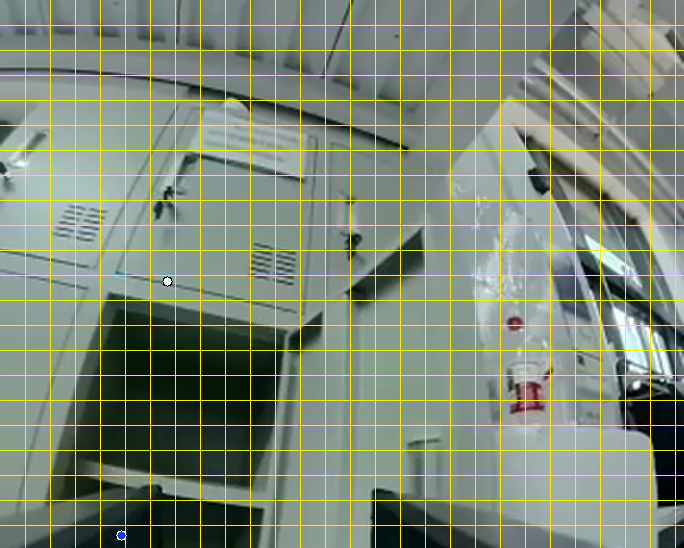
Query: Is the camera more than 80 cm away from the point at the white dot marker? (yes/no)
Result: no
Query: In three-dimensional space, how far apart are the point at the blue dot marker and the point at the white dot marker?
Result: about 38.8 cm
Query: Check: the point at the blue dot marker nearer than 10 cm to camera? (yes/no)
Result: yes
